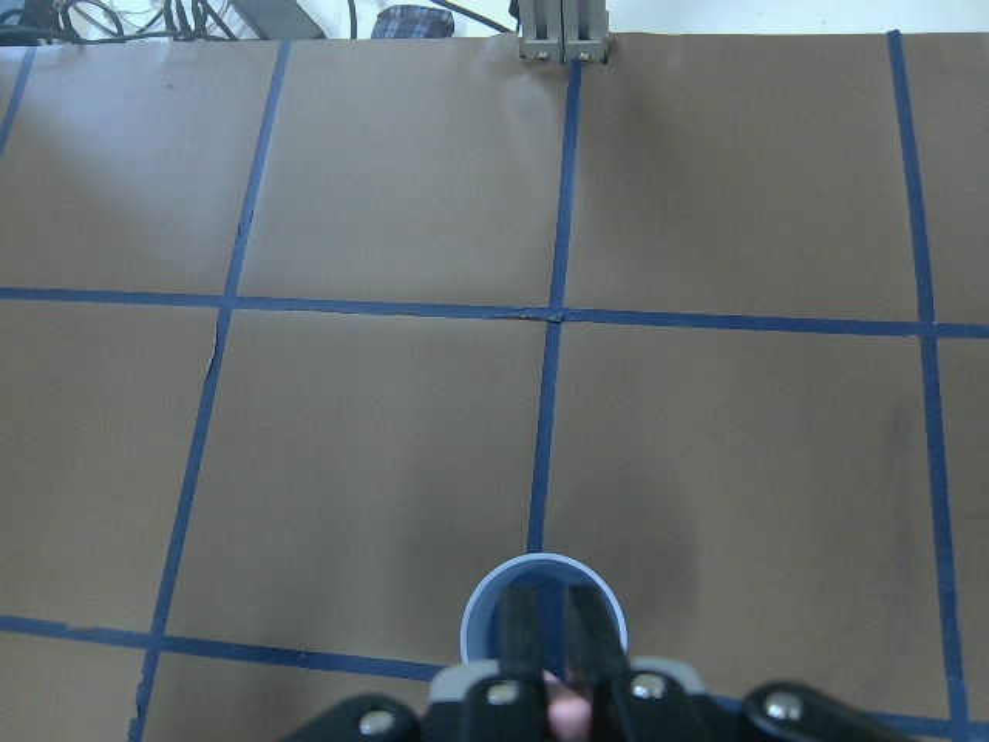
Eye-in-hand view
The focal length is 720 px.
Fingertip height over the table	30.2 centimeters
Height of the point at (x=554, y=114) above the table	0.0 centimeters
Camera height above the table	47.2 centimeters
